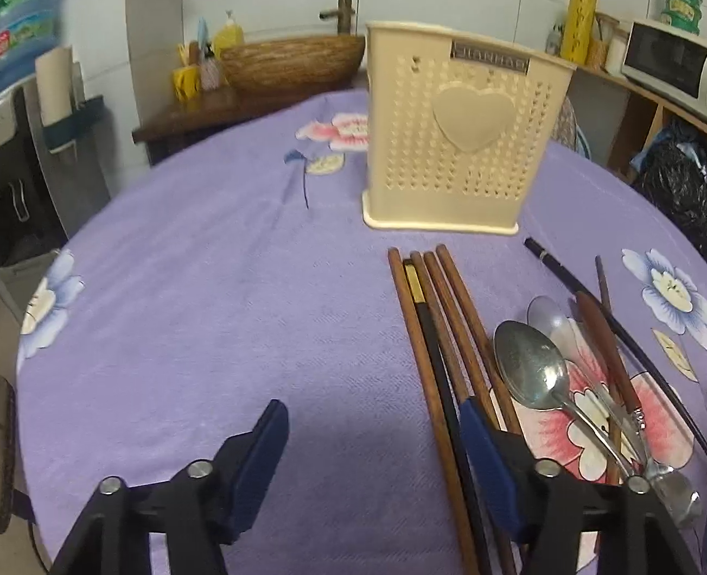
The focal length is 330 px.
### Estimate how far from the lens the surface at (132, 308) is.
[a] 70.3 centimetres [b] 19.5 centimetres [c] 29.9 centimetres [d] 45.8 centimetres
[b] 19.5 centimetres

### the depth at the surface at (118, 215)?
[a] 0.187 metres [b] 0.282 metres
[b] 0.282 metres

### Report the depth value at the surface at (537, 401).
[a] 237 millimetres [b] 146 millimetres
[b] 146 millimetres

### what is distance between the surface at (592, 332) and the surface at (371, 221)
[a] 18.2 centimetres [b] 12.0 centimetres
[a] 18.2 centimetres

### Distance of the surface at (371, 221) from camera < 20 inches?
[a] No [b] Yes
[b] Yes

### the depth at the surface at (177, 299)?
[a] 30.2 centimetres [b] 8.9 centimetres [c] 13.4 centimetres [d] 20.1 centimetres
[d] 20.1 centimetres

